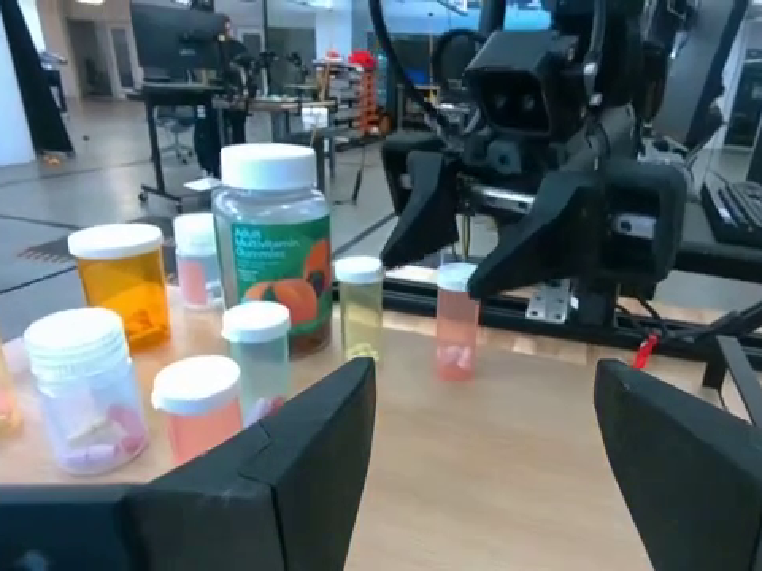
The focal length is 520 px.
Which is more near to the fingers, the green label or the orange bottle? Format: JSON
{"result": "green label"}
